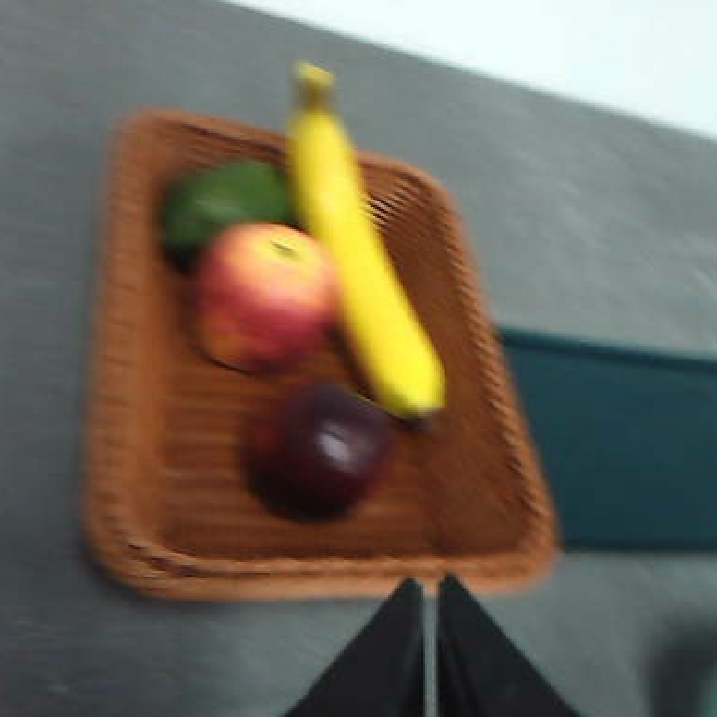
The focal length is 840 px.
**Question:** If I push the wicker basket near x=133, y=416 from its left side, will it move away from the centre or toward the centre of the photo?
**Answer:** toward the centre

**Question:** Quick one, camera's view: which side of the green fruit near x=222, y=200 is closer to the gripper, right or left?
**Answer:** right

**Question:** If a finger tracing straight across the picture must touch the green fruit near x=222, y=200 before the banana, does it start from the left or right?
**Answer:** left

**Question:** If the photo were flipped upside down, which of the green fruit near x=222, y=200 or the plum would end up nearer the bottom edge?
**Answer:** the green fruit

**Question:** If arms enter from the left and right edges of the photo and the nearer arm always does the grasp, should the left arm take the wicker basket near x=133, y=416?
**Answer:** yes

